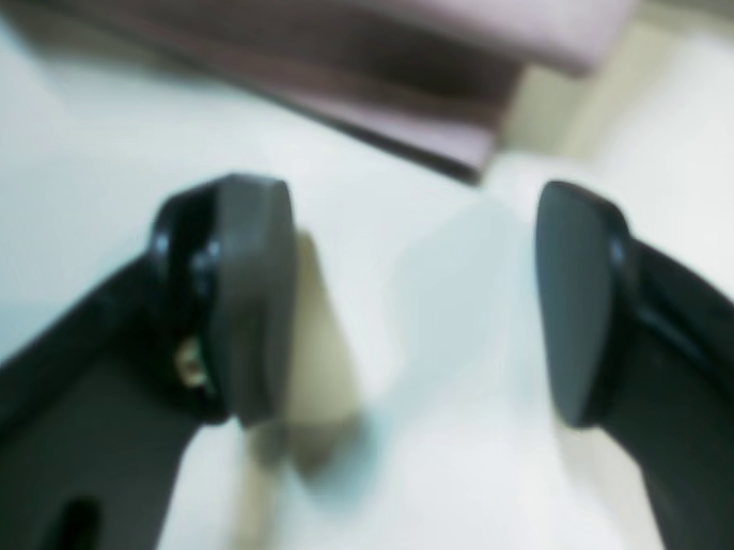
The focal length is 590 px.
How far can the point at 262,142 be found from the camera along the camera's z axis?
4.82 inches

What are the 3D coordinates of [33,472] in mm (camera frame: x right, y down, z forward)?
(-35, 21, 64)

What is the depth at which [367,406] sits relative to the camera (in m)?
0.120

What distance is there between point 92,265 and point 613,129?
0.111m

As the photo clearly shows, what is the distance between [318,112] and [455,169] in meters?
0.030

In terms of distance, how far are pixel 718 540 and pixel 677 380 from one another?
0.019 m

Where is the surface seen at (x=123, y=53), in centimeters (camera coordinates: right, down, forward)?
(-5.0, -4.6, 12.5)

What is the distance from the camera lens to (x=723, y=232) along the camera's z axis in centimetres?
11.5

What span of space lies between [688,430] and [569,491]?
0.053m

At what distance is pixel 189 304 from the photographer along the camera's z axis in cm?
8.5

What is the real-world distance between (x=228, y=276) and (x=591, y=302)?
0.171ft

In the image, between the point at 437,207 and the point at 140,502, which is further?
the point at 437,207

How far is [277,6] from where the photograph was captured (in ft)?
0.390

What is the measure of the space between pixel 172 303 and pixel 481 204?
64mm

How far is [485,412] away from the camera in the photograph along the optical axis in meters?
0.118

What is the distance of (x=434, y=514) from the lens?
0.390 feet

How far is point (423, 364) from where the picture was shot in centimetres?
12.0

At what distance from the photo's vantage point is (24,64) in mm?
126

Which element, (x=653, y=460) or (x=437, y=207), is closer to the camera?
(x=653, y=460)

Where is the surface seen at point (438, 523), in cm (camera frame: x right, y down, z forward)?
(1.5, 5.0, 11.9)

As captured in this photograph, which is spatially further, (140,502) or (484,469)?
(484,469)
